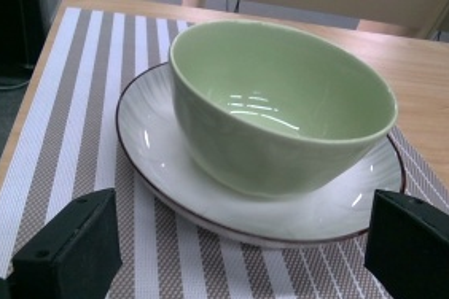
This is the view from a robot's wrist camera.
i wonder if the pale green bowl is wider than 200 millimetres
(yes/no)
no

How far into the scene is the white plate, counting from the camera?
I'd estimate 202 millimetres.

